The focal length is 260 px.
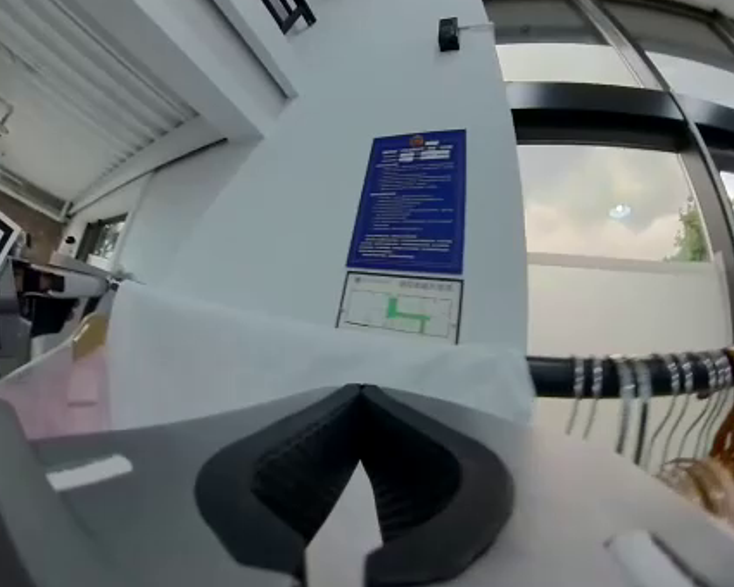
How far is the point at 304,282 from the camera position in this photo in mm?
730

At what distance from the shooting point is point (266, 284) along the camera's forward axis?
78.9 cm

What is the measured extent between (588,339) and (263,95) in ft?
5.422

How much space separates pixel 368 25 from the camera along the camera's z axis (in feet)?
3.403

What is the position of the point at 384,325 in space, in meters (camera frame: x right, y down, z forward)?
(0.040, 0.075, 0.610)

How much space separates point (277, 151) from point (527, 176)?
1055 mm

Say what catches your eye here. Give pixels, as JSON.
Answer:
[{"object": "cloth", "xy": [235, 351]}]

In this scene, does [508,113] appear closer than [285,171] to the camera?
Yes

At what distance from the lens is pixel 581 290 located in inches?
29.08

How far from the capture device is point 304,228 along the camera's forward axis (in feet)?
2.566

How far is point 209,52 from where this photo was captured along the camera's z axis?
68.4cm

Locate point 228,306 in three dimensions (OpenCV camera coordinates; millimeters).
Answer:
(-468, 52, 836)

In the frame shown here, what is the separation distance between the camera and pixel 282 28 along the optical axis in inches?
44.77

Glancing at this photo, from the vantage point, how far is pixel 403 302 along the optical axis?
605 millimetres

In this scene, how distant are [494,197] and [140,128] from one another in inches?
92.87

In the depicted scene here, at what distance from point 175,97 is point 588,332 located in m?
2.301

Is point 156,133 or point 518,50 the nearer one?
point 518,50

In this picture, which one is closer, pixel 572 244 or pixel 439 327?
pixel 439 327
